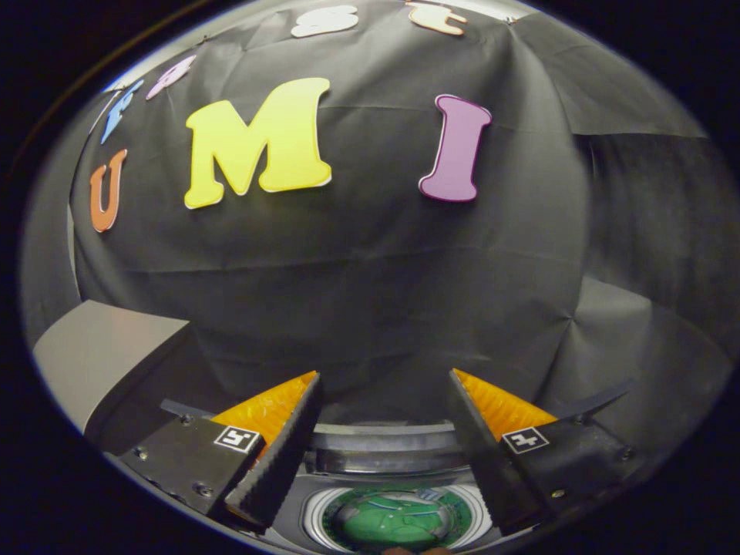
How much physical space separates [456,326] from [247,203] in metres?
0.611

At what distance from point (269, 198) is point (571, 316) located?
2.523ft

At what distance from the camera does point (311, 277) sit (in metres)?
0.554

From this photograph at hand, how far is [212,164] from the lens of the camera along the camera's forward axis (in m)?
0.405

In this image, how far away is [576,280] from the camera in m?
0.438

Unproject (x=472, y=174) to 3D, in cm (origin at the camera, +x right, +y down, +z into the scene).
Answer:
(21.9, -26.0, 46.5)

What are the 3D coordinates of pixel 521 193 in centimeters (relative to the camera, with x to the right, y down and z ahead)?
(33.3, -22.0, 44.8)

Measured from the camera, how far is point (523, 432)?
0.062 meters

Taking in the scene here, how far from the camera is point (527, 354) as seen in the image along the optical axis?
534mm

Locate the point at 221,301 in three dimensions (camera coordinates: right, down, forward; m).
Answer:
(-0.394, 0.071, 0.568)

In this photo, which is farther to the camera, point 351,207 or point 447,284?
point 447,284

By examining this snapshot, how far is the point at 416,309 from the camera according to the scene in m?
0.602

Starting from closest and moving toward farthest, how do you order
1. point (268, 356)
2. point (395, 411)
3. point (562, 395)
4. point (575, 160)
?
point (575, 160)
point (562, 395)
point (268, 356)
point (395, 411)

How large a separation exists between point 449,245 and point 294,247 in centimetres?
34.2

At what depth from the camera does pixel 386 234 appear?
1.710 ft

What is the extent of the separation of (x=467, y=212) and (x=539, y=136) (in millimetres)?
296

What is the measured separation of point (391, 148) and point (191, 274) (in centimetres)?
60.0

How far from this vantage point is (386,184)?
1.530 feet

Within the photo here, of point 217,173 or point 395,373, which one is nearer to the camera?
point 217,173

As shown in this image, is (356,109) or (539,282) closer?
(356,109)

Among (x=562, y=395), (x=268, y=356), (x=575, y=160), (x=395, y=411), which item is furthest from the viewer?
(x=395, y=411)

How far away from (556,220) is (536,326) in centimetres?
30.6

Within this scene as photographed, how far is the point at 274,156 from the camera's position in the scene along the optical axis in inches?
16.20
